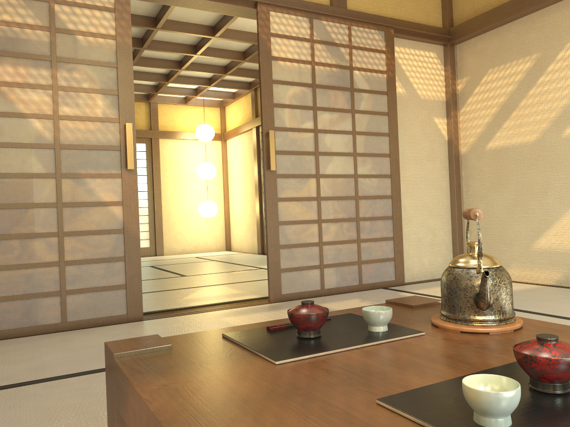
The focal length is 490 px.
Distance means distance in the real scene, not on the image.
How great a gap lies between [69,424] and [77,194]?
5.94 feet

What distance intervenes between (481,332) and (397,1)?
4058mm

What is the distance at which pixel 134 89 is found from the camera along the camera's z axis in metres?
8.47

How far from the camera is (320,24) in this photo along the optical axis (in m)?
3.98

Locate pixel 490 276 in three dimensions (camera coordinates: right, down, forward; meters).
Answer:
(0.49, 0.15, 1.19)

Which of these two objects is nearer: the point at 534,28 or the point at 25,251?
the point at 25,251

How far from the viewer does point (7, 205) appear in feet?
9.51

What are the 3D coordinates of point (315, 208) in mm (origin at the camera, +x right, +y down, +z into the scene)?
(245, -42, 3916)

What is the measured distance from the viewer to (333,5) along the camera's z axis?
4.11 metres

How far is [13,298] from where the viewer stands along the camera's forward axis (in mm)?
2903

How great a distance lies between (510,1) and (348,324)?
154 inches

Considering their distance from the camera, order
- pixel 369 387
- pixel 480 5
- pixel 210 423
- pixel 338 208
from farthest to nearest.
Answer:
pixel 480 5 > pixel 338 208 > pixel 369 387 > pixel 210 423

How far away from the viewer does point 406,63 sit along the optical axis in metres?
4.54

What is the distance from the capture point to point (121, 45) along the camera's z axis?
3225 mm

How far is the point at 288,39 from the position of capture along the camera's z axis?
384 centimetres

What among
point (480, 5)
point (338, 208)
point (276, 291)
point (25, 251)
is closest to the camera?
point (25, 251)

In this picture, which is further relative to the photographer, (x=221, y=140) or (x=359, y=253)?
(x=221, y=140)

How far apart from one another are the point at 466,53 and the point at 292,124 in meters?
2.02

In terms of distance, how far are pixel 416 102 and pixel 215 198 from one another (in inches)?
234

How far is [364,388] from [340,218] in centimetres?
322

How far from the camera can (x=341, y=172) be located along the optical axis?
4.04 metres

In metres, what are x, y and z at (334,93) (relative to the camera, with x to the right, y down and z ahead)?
(0.41, -0.98, 4.03)

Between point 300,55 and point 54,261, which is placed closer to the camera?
point 54,261
